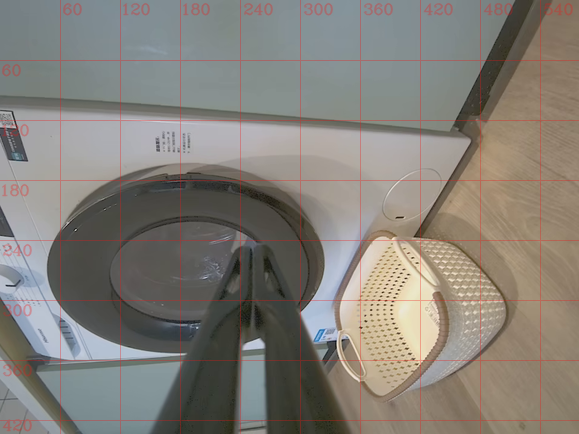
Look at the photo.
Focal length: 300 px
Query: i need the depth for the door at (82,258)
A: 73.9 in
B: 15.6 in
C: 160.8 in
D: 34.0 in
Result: B
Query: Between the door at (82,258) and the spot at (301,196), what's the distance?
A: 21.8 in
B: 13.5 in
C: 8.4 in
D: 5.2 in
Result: B
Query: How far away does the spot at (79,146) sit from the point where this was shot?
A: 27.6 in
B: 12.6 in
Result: B
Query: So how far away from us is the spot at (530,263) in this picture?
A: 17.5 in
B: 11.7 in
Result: A
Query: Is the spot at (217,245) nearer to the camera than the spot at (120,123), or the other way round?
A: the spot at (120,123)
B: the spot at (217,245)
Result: A
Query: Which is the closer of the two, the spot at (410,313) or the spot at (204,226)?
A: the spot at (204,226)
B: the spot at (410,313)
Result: A
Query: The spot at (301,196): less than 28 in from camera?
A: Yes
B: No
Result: A
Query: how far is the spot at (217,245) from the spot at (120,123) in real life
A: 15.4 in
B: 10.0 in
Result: B
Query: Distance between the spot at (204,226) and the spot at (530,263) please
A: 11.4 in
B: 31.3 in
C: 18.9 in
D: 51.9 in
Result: C
